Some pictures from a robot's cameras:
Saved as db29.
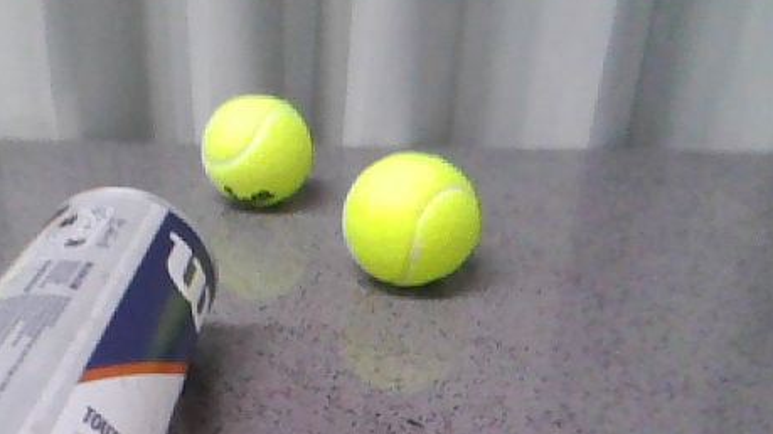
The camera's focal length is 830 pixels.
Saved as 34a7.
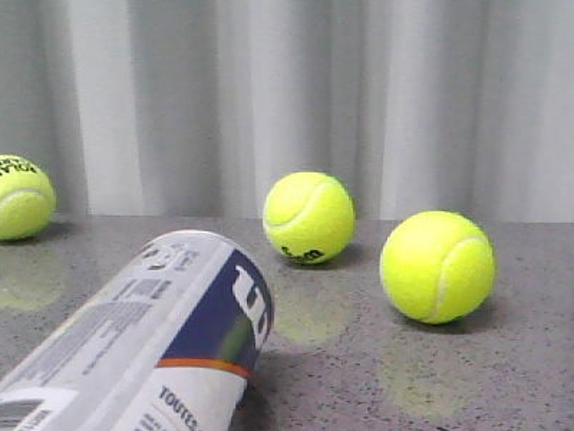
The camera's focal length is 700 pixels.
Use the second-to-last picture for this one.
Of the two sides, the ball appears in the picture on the left.
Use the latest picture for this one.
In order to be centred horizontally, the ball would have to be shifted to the left.
